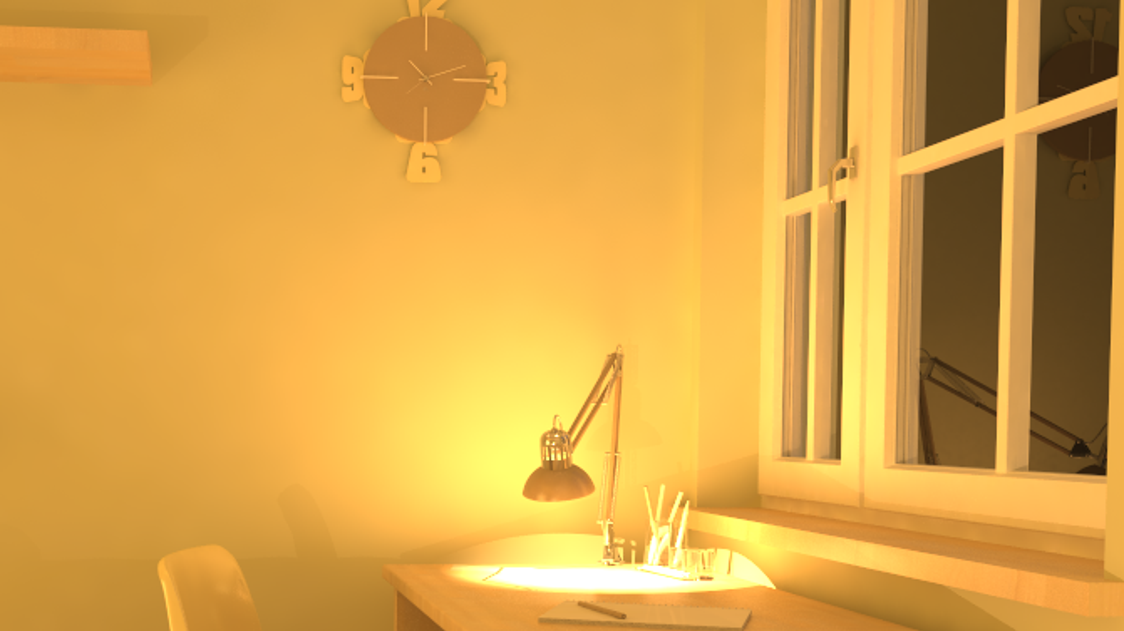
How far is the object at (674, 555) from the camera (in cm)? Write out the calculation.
Opposite edges: (635, 568), (725, 568)
Actual size ~ 18.1 cm
Size in pixels = 725 - 635 = 90 px
Focal length ~ 1490 px
Distance = focal length * actual size / size in pixels = 1490 * 18.1 / 90 = 299.7 cm
